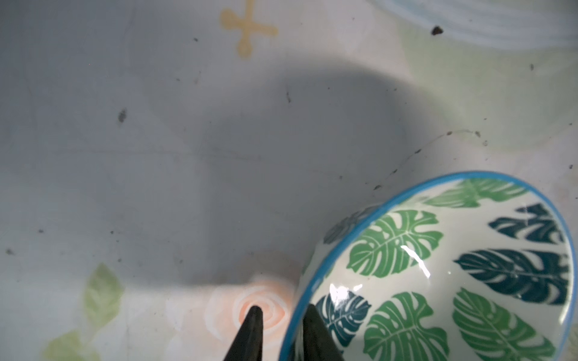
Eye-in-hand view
The forward distance from the fingertips along the approach axis to the leaf bowl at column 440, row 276 is 2.9 cm.
Measured sideways from the fingers, the position of the leaf bowl is 10.0 cm to the right.
